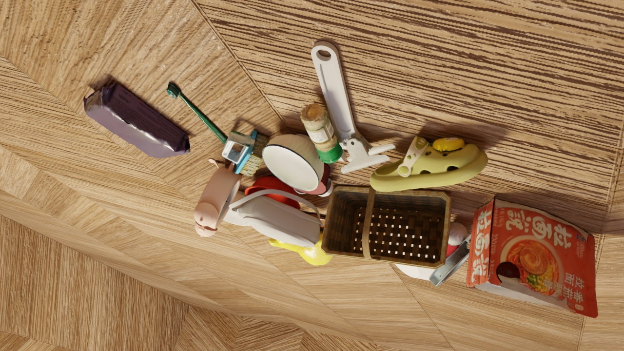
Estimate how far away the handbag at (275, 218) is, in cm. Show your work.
Edge pixels: (232, 203), (316, 243)
Real size parallel to the image plane ≈ 21.4 cm
Size in the image = √((316 − 232)² + (243 − 203)²) = 93 px
Focal length ≈ 450 px
Depth = focal length × real size ÷ size in the image = 450 × 21.4 ÷ 93 = 103.5 cm
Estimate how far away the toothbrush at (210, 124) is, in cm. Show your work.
Edge pixels: (168, 85), (225, 142)
Real size parallel to the image plane ≈ 15.3 cm
Size in the image = √((225 − 168)² + (142 − 85)²) = 81 px
Depth = focal length × real size ÷ size in the image = 450 × 15.3 ÷ 81 = 85.0 cm
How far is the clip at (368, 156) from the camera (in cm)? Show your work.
Edge pixels: (345, 148), (394, 148)
Real size parallel to the image plane ≈ 8.2 cm
Size in the image = 394 − 345 = 49 px
Depth = focal length × real size ÷ size in the image = 450 × 8.2 ÷ 49 = 75.3 cm
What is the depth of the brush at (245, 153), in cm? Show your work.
Edge pixels: (254, 129), (242, 174)
Real size parallel to the image plane ≈ 9.3 cm
Size in the image = √((254 − 242)² + (174 − 129)²) = 47 px
Depth = focal length × real size ÷ size in the image = 450 × 9.3 ÷ 47 = 89.0 cm
